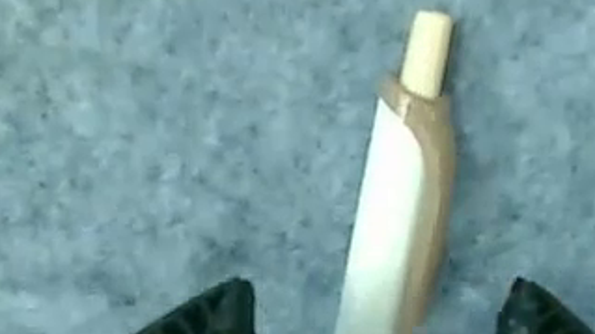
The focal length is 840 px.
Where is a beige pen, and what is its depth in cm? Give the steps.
Pixel: (375, 295)
Edge pixels: (340, 299), (424, 315)
Size in pixels = sqrt((424 - 340)^2 + (315 - 299)^2) = 86 px
Physical size ≈ 1.4 cm
Depth = focal length * physical size / size in pixels = 840 * 1.4 / 86 = 13.7 cm
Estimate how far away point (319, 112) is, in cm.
12.7
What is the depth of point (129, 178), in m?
0.132
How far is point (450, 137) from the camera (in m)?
0.124
